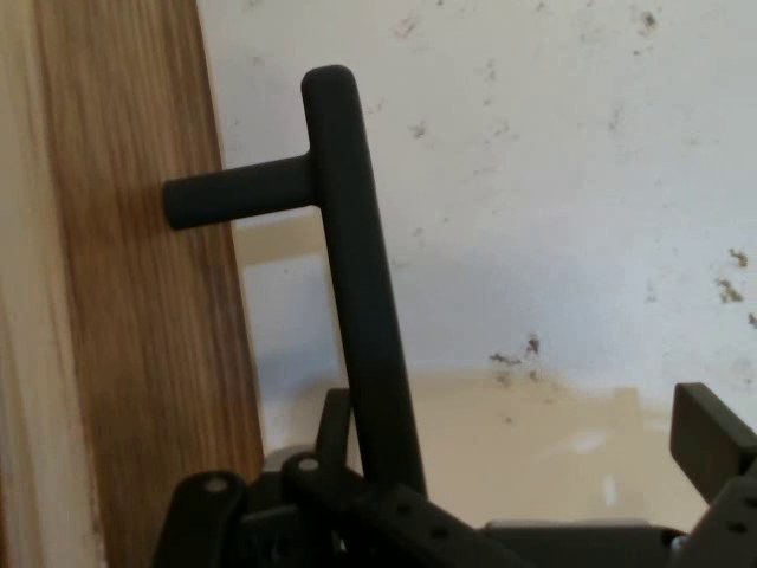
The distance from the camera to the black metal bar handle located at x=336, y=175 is 17.8 centimeters.
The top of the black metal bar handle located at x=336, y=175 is 8.1 centimeters above the table.
